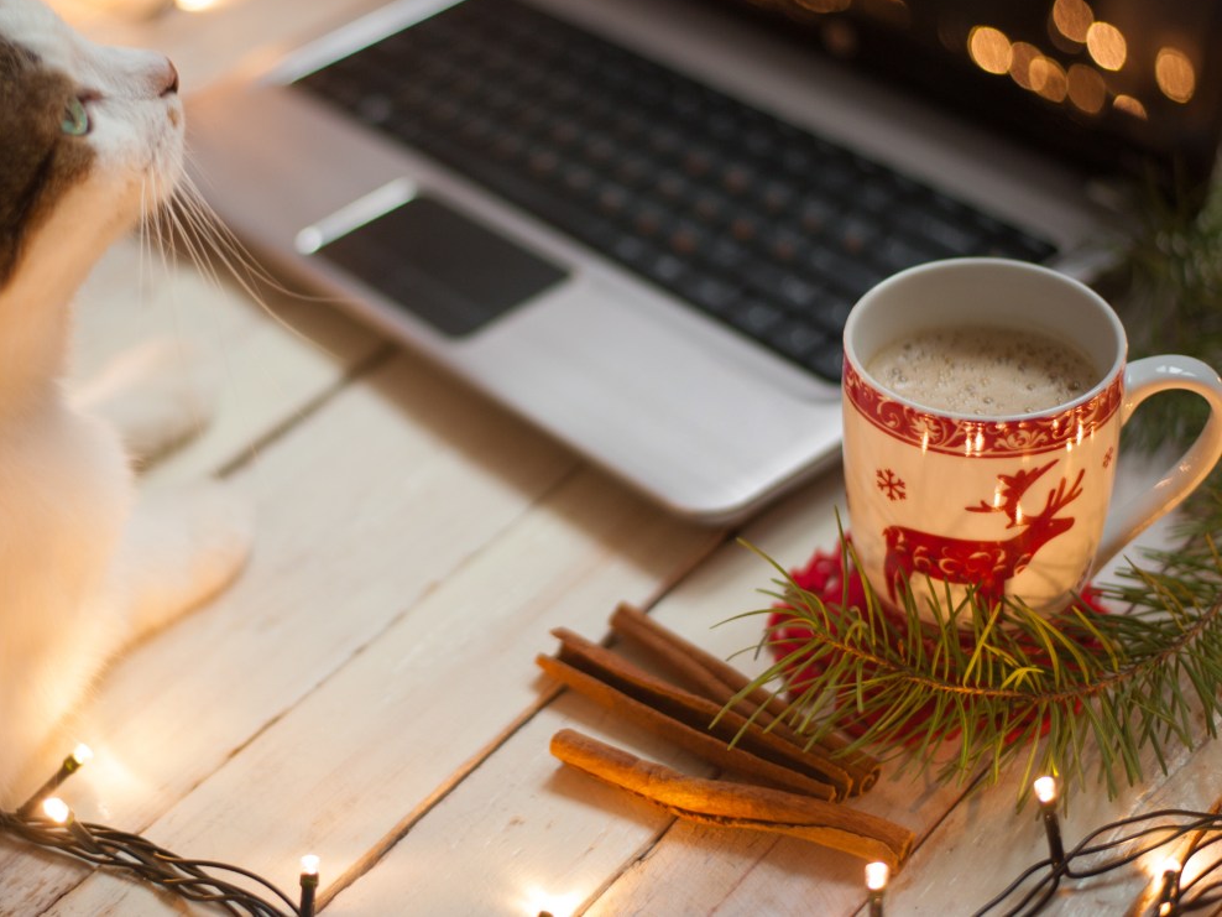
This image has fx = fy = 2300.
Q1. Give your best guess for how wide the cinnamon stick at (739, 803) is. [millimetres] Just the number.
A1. 11

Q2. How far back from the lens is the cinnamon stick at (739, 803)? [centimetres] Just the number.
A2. 57.5

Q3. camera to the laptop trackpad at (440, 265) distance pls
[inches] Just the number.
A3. 28.3

